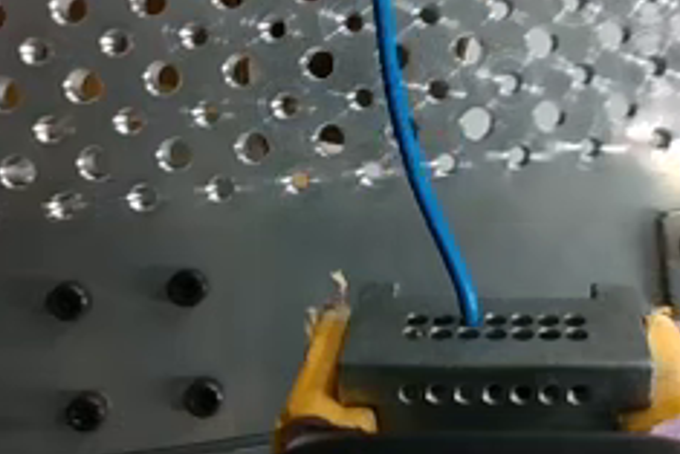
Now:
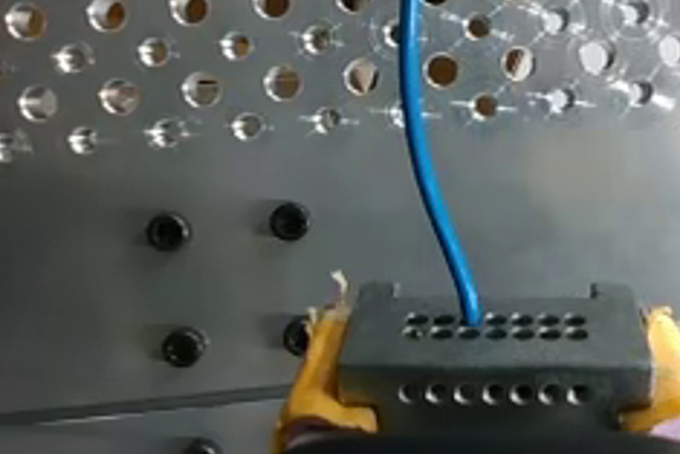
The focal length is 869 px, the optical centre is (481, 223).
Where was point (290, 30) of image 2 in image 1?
[181, 105]
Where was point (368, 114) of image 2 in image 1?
[261, 183]
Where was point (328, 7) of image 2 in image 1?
[217, 83]
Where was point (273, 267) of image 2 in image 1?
[173, 332]
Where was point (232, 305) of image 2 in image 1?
[132, 369]
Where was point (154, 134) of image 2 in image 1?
[52, 207]
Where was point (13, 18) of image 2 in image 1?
out of view
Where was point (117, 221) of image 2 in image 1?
[16, 292]
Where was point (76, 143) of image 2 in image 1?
out of view
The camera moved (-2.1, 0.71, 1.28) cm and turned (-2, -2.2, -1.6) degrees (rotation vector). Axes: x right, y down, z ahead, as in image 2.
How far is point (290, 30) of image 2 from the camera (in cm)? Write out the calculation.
Match in image 1: (181, 105)
Lens distortion: small
With the camera's turn undone = (181, 105) rotated by (2, 2.2, 1.6) degrees = (220, 68)
Parallax in x = 220 - 290 = -70 px
Pixels from centre = 220 - 481 = -261 px
Depth = (focal length · move right - pixels from centre · move ahead) / parallax = (869 · (-2.1) - (-261) · 1.28) / (-70) = (-1824.9 - (-334.08)) / (-70) = -1490.82 / (-70) = 21.3 cm
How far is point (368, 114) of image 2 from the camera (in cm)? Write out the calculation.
Match in image 1: (261, 183)
Lens distortion: small
With the camera's turn undone = (261, 183) rotated by (2, 2.2, 1.6) degrees = (297, 147)
Parallax in x = 297 - 368 = -71 px
Pixels from centre = 297 - 481 = -184 px
Depth = (focal length · move right - pixels from centre · move ahead) / parallax = (869 · (-2.1) - (-184) · 1.28) / (-71) = (-1824.9 - (-235.52)) / (-71) = -1589.38 / (-71) = 22.4 cm
